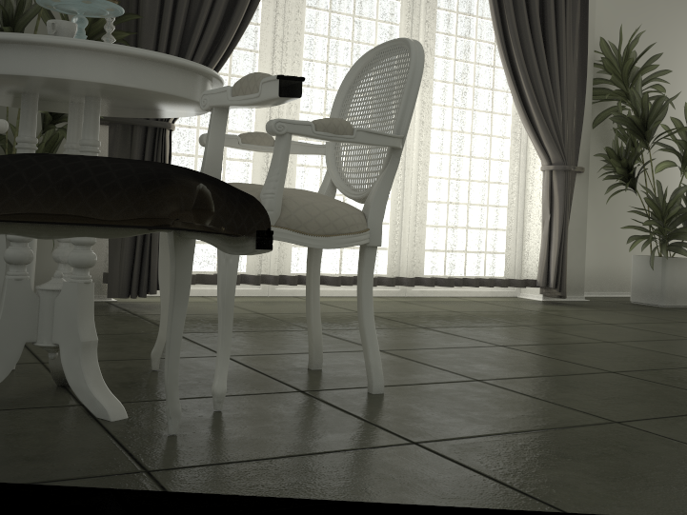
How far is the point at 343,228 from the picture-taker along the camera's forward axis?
2276 mm

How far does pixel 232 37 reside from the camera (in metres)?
4.48

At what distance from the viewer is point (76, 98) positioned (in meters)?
2.08

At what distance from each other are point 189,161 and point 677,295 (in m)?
3.58

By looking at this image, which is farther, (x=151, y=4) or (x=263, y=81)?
(x=151, y=4)

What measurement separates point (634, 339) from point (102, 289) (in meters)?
2.71

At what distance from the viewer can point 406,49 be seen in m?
2.51

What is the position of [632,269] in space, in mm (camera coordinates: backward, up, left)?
(-6132, -94, -2130)

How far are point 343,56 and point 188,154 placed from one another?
1148 millimetres

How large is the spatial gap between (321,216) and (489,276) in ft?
11.6

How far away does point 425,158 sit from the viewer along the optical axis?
5.42 metres

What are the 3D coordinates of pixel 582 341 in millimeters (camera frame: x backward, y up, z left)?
(-3778, -377, -1077)

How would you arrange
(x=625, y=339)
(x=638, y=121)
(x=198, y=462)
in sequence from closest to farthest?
(x=198, y=462) → (x=625, y=339) → (x=638, y=121)

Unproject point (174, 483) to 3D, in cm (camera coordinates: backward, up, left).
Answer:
(-154, -40, 30)

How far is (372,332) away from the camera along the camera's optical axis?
2.40 m

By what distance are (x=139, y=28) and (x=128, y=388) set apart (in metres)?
2.53

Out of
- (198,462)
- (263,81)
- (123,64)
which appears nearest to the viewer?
(263,81)

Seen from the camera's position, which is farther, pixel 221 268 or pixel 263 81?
pixel 221 268

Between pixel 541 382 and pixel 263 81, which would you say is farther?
pixel 541 382

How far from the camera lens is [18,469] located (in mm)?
1583

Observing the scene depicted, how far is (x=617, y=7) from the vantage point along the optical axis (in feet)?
21.6

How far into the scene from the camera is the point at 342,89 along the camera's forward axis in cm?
276

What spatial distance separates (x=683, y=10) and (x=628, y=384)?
5302 mm
